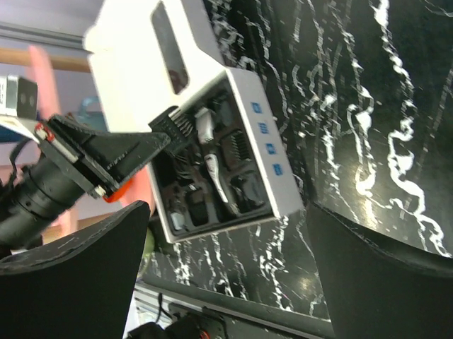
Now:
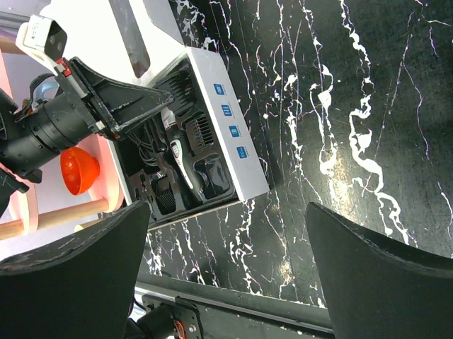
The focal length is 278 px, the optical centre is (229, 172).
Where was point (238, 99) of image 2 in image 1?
[275, 118]
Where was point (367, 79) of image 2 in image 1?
[409, 102]
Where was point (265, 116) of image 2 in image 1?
[302, 134]
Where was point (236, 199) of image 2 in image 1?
[271, 215]
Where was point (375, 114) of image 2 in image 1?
[417, 137]
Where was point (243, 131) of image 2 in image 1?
[279, 148]
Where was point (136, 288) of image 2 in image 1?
[164, 296]
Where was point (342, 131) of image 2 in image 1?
[381, 152]
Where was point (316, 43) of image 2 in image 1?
[356, 65]
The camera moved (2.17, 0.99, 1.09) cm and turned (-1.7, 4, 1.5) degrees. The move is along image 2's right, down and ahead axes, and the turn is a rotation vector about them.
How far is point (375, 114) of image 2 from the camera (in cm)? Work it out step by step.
Same point in image 1: (417, 137)
Lens distortion: small
Without the rotation = (417, 137) rotated by (1.7, -4, -1.5) degrees = (390, 126)
Disparity in x = 390 - 375 = 15 px
Pixels from centre = 390 - 229 = 161 px
Depth = (focal length × move right - pixels from centre × move ahead) / disparity = (278 × 2.17 - 161 × 1.09) / 15 = (603.26 - 175.49) / 15 = 427.77 / 15 = 28.5 cm
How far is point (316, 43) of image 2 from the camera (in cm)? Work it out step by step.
Same point in image 1: (356, 65)
Lens distortion: small
Without the rotation = (356, 65) rotated by (1.7, -4, -1.5) degrees = (332, 56)
Disparity in x = 332 - 316 = 16 px
Pixels from centre = 332 - 229 = 103 px
Depth = (focal length × move right - pixels from centre × move ahead) / disparity = (278 × 2.17 - 103 × 1.09) / 16 = (603.26 - 112.27) / 16 = 490.99 / 16 = 30.7 cm
